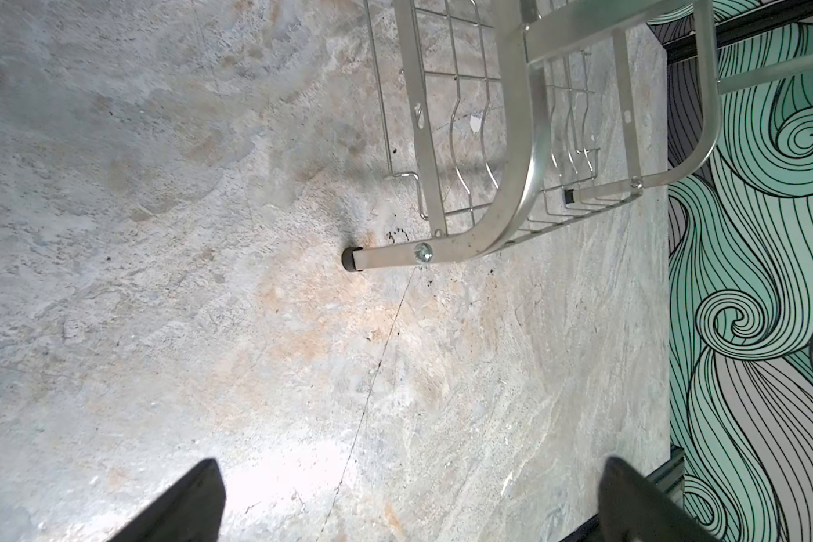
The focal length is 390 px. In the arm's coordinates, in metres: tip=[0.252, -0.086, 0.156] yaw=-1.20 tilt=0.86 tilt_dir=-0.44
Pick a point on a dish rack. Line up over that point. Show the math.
Dish rack: at (513, 17)
Where the gripper would land: (225, 373)
Error right in the picture ≈ 0.050 m
Error up in the picture ≈ 0.131 m
Picture right, in the arm's axes = (cos(yaw), sin(yaw)) = (cos(-1.20), sin(-1.20)) = (0.362, -0.932)
Picture up, in the arm's axes = (-sin(yaw), cos(yaw)) = (0.932, 0.362)
Move = error right × picture right + error up × picture up = 0.050 × (0.362, -0.932) + 0.131 × (0.932, 0.362) = (0.140, 0.001) m
Goal = tip + move = (0.252, -0.086) + (0.140, 0.001) = (0.392, -0.085) m
Distance to move = √(0.140² + 0.001²) = 0.140 m
Lined up before moving (within 0.02 m)? 0.140 ≥ 0.02, so no
